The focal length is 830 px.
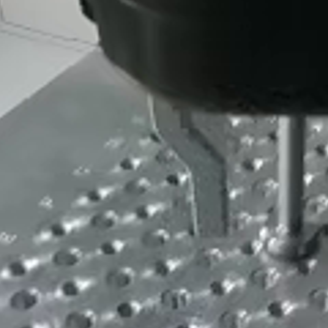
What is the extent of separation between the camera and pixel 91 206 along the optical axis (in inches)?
11.44

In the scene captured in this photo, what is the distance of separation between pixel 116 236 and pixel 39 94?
9.8 centimetres

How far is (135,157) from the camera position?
0.312 metres

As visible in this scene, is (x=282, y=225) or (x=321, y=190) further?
(x=321, y=190)

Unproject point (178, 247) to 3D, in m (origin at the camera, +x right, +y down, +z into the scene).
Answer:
(0.005, 0.027, 0.271)

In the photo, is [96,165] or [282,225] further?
[96,165]

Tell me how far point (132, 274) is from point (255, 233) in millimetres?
43

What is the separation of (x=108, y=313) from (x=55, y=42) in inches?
64.02

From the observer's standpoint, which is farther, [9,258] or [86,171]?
[86,171]

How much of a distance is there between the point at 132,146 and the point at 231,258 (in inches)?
2.87

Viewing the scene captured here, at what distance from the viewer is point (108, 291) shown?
10.14 inches

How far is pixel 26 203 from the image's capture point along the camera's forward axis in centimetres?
29.5

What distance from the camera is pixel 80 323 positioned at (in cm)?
24.8

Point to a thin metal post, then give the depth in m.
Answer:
[291, 178], 0.251 m

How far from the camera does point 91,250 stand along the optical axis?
27.3 cm

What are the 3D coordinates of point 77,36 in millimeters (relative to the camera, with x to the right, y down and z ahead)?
(-179, -267, 1783)

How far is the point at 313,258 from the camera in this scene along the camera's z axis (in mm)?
261

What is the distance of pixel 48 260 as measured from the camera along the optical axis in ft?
0.887
